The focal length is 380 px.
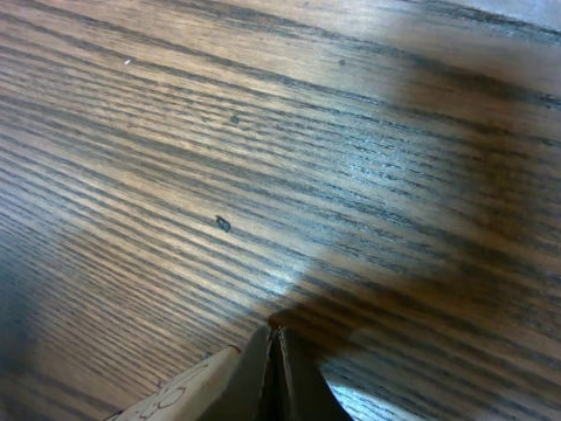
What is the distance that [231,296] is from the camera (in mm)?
101

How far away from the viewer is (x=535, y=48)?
0.210 feet

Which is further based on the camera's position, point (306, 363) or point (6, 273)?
point (6, 273)

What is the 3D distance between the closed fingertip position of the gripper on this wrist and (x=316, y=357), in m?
0.011

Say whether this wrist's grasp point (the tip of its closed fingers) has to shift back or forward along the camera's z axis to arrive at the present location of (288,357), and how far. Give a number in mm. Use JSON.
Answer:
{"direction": "back", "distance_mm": 20}

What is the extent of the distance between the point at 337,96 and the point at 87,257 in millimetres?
93

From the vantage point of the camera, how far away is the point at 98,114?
104 mm

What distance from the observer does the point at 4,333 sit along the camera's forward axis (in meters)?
0.151

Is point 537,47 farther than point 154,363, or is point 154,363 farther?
point 154,363

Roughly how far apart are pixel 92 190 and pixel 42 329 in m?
0.066

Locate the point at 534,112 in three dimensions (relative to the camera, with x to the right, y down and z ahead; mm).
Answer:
(44, -17, 66)

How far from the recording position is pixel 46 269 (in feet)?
0.428

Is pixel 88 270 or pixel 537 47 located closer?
pixel 537 47

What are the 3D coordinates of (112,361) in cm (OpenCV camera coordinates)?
(-5.7, 5.2, 12.8)

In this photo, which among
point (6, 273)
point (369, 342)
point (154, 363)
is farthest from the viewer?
point (6, 273)

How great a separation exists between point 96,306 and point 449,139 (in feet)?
0.380

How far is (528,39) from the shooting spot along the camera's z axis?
6.4cm

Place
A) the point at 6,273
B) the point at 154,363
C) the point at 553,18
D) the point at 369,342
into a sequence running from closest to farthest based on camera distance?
1. the point at 553,18
2. the point at 369,342
3. the point at 154,363
4. the point at 6,273

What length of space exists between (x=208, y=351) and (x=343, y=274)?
49 mm

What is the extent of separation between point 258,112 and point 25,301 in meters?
0.120

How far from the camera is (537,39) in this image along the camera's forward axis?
0.209 ft

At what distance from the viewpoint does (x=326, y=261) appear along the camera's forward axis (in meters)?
0.088

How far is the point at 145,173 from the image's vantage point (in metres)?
0.103

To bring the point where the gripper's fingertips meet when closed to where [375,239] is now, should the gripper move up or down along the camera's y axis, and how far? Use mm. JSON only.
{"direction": "up", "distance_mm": 28}

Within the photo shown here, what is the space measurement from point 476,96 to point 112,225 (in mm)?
99

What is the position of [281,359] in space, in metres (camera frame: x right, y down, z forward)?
(0.000, 0.030, 0.076)

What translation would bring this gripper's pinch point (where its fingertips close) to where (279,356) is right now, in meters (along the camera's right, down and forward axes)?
(0.002, -0.005, -0.018)
